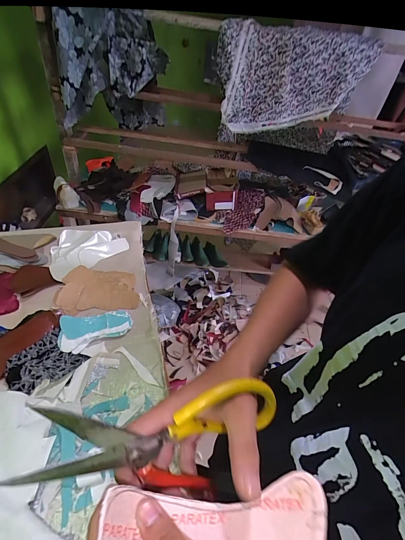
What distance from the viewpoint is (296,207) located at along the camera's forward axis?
145.6 centimetres

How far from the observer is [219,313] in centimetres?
177.1

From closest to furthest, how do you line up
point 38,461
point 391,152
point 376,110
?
point 38,461 → point 391,152 → point 376,110

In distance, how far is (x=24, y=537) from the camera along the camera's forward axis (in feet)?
1.564

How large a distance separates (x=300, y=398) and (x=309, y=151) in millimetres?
1361

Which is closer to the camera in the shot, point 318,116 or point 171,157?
point 318,116

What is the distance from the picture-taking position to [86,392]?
0.659m

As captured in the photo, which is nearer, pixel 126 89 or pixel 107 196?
pixel 126 89

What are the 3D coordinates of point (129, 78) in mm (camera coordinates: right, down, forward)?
(-239, -625, 956)

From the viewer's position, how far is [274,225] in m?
1.374

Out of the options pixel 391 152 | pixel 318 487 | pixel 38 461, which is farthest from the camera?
pixel 391 152

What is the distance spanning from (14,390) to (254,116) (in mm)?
1108

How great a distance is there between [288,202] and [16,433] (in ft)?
4.426

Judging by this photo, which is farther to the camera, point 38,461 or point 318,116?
point 318,116

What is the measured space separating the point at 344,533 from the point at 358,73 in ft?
3.894

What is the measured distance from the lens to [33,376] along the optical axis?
0.663 meters

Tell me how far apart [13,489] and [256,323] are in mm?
534

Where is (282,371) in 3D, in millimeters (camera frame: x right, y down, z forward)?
(97, 123, 355)

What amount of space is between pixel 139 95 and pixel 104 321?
0.791 meters

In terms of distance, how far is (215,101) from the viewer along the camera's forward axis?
1039 millimetres

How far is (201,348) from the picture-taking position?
5.192 ft

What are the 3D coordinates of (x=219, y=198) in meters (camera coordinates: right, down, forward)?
(0.082, -0.334, 1.369)

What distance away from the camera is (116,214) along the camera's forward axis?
4.310 ft
